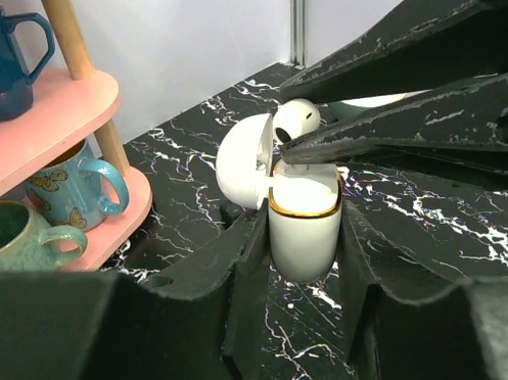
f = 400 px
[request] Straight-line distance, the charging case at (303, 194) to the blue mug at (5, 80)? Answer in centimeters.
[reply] 43.1 centimeters
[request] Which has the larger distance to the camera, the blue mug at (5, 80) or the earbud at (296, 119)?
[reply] The blue mug is further.
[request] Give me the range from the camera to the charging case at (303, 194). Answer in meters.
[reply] Estimated at 0.121 meters.
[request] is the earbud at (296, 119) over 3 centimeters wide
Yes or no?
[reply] no
